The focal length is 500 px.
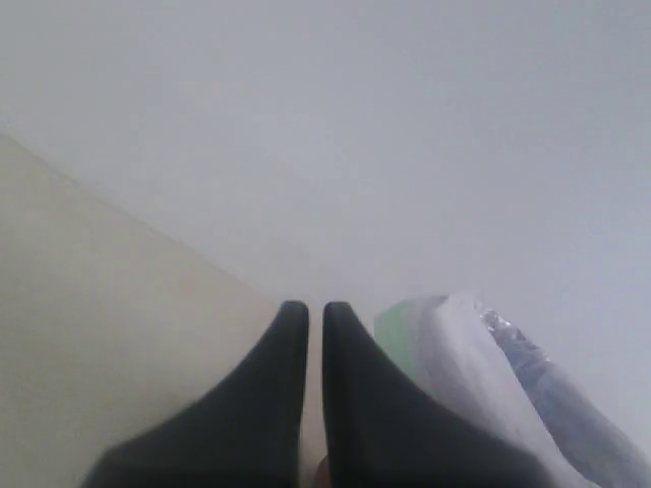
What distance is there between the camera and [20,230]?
1.732 ft

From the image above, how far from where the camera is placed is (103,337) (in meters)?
0.491

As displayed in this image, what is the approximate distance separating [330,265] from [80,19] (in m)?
0.432

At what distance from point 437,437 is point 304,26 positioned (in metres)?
0.574

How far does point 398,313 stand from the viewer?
43.0 centimetres

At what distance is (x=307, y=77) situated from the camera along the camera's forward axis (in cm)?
60.3

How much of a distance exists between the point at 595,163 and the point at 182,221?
547mm

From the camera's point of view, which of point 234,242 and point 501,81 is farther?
point 234,242

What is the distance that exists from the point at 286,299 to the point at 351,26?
38.8 cm

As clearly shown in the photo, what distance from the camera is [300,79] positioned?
0.605 meters

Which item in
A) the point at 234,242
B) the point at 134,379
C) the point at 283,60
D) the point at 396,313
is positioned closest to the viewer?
the point at 396,313

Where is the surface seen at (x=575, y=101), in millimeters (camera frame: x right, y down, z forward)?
(305, -146, 612)

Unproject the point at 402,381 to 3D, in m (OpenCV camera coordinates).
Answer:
(0.013, 0.026, 0.082)

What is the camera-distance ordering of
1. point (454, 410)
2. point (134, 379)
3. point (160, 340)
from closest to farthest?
point (454, 410)
point (134, 379)
point (160, 340)

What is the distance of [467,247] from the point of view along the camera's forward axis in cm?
70.7

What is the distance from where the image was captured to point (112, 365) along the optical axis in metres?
0.473

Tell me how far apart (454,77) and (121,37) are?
39.1cm

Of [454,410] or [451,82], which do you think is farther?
[451,82]

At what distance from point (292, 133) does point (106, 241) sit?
26.2 cm

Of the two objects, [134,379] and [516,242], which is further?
[516,242]

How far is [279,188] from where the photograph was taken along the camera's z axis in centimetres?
66.4

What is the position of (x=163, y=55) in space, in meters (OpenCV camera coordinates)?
(-0.188, -0.195, 0.591)

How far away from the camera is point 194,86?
0.607 metres
